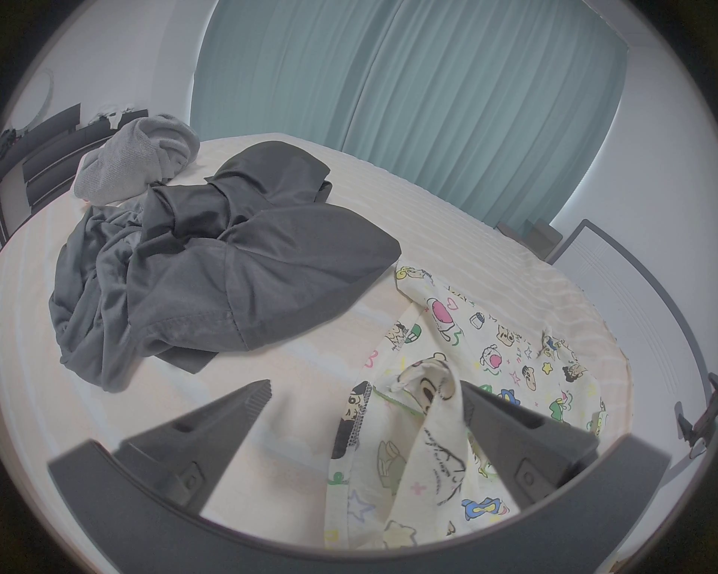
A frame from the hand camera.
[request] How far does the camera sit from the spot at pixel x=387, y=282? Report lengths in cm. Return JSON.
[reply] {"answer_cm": 27.3}
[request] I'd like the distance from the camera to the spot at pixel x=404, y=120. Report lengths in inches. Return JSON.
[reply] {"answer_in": 39.4}
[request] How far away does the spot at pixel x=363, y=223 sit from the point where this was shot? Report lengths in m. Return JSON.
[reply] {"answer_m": 0.237}
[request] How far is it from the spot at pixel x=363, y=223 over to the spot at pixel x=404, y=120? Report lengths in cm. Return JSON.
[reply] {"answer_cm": 129.9}
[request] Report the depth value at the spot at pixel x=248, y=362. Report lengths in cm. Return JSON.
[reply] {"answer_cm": 14.0}
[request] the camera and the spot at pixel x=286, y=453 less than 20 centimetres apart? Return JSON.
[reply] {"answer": true}
